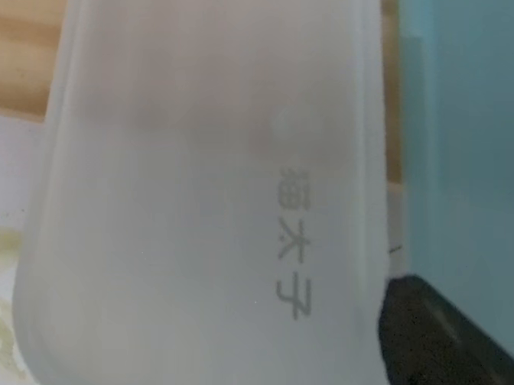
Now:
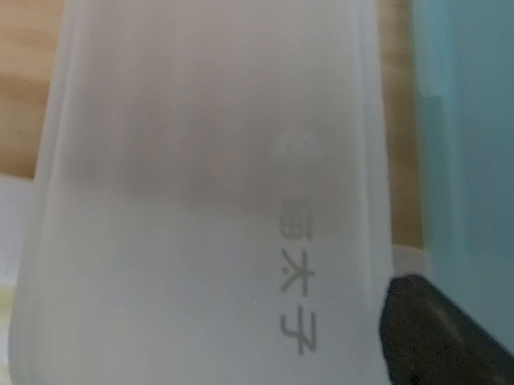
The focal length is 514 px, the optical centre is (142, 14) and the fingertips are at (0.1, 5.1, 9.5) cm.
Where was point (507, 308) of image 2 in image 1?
[477, 243]
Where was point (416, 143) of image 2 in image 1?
[398, 86]
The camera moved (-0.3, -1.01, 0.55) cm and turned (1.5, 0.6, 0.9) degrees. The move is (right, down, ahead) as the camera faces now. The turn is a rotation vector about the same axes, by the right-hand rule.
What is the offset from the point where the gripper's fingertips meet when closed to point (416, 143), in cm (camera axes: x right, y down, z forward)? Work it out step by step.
In image 1: (398, 86)
Lens distortion: small
Corrected for the turn = (398, 86) rotated by (-1.5, -0.6, -0.9) degrees = (394, 95)
Disparity in y = 95 − 143 = -48 px
Pixels from centre = 95 − 14 = 81 px
Depth = (focal length × move down − pixels from centre × move ahead) / disparity = (514 × (-1.01) − 81 × 0.55) / (-48) = (-519.14 − 44.55) / (-48) = -563.69 / (-48) = 11.7 cm
Right of the camera ≈ 6.2 cm
Down from the camera ≈ 2.8 cm
From the fingertips = (right, down, depth) − fingertips = (6.2, 2.8, 11.7) − (0.1, 5.1, 9.5) = (6.1, -2.3, 2.2) cm
Would closing now pinch that exact spot? no
